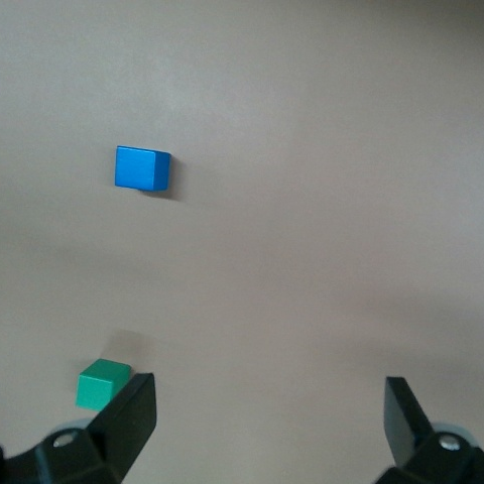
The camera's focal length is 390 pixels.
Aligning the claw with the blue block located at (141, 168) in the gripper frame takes 182 millimeters to the left and 115 millimeters up.
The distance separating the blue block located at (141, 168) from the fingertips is 398 millimeters.
